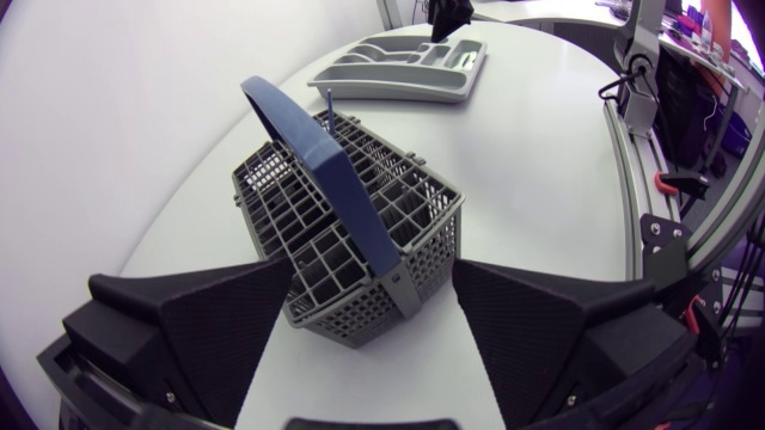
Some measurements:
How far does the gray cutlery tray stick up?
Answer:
roughly 0.056 m
